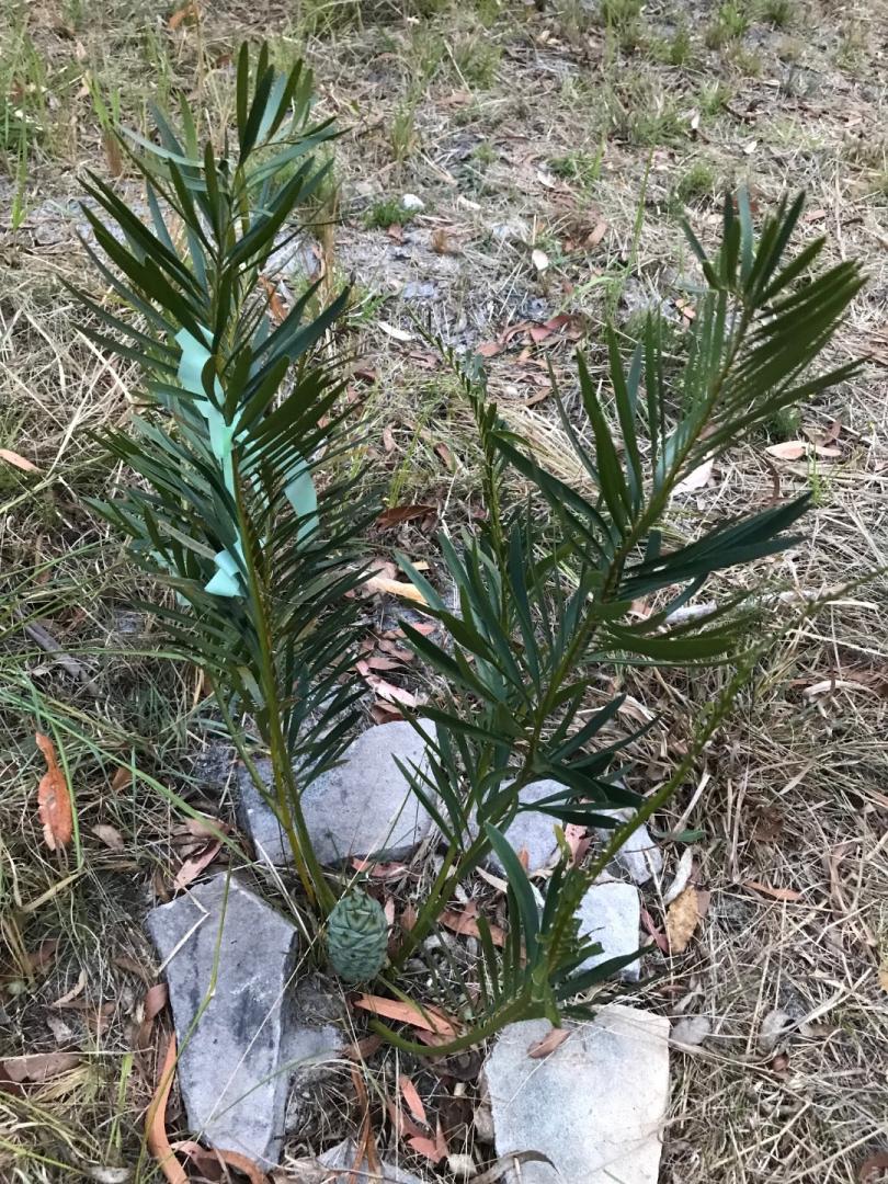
The estimated depth of the green cycad cone from the camera is 1.07 meters.
The flat grey stone at (232, 1011) sits 1.15 meters from the camera.
The red-brown fallen leaf at (54, 799) has a depth from the camera of 1.24 meters.
The z-distance from the camera to the point at (815, 901) is 1.33 meters.
The camera's distance to the point at (270, 914) comes out to 1.20 meters.
The point at (323, 810) sits 1.29 meters from the camera.
